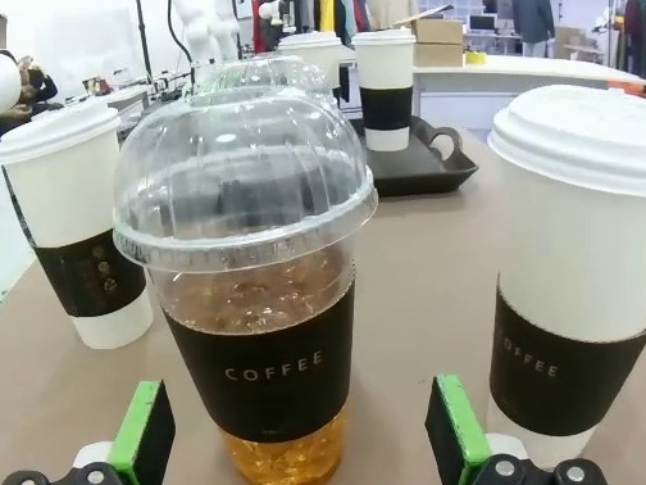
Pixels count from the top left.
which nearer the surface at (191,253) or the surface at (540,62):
the surface at (191,253)
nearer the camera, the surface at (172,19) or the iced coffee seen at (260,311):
the iced coffee seen at (260,311)
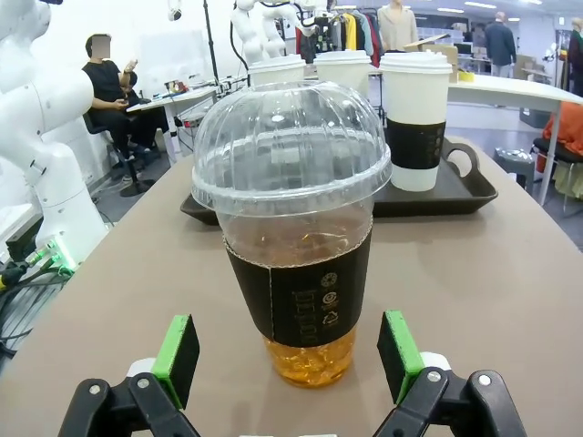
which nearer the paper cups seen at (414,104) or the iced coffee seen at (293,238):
the iced coffee
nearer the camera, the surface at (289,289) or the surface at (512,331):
the surface at (289,289)
